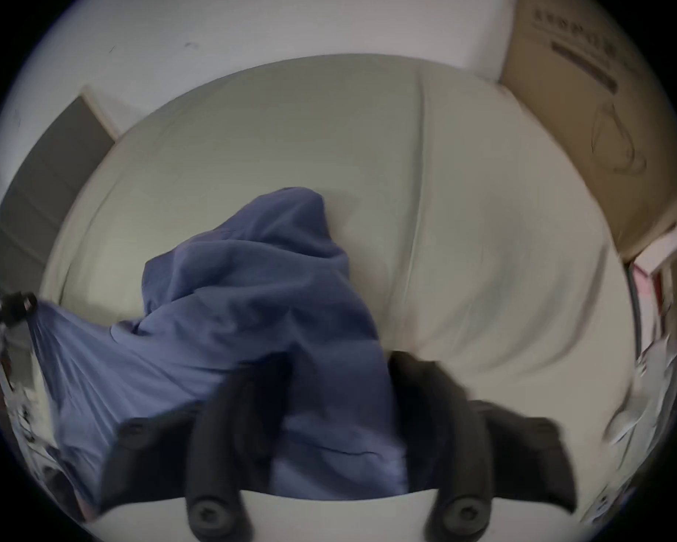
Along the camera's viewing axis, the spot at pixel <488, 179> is 14.7 cm out.
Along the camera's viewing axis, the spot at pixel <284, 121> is 19.4 cm out.
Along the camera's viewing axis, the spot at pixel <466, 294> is 11.3 cm out.
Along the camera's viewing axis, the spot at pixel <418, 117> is 18.5 cm out.
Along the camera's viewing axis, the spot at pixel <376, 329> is 11.0 cm out.
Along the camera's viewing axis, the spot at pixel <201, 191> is 16.2 cm out.
